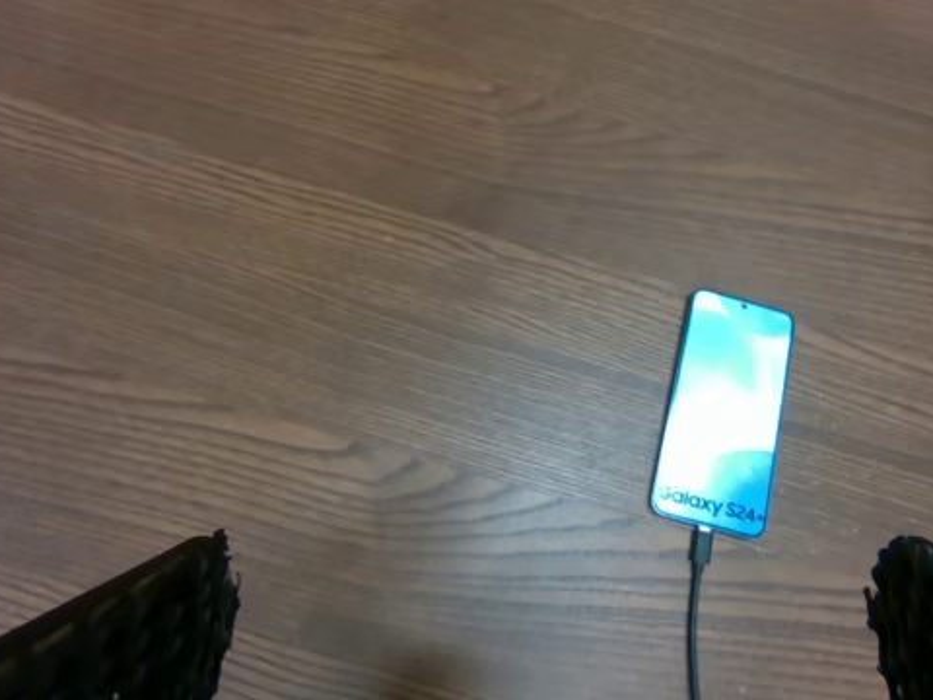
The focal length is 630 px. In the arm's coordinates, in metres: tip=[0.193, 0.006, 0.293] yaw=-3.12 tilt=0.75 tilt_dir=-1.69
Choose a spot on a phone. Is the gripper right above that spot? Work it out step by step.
Phone: pixel (714, 479)
Spot straight below the gripper: (468, 546)
Offset right in the picture: about 0.155 m
Offset up in the picture: about 0.044 m
Picture right, in the arm's axes = (cos(yaw), sin(yaw)) = (cos(-3.12), sin(-3.12)) = (-1.000, -0.022)
Picture up, in the arm's axes = (-sin(yaw), cos(yaw)) = (0.022, -1.000)
Move = offset right * picture right + offset up * picture up = 0.155 * (-1.000, -0.022) + 0.044 * (0.022, -1.000) = (-0.154, -0.047) m
Goal = tip + move = (0.193, 0.006) + (-0.154, -0.047) = (0.039, -0.041) m
Distance to move = sqrt((-0.154)^2 + (-0.047)^2) = 0.161 m
Lined up (within 0.02 m)? 0.161 >= 0.02, so no
